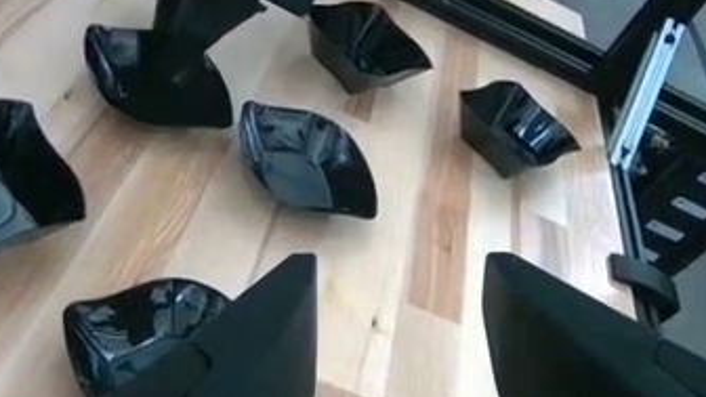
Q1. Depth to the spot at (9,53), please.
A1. 16.5 inches.

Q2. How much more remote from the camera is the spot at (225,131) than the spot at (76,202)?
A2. 5.0 inches.

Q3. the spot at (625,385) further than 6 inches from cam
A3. Nope.

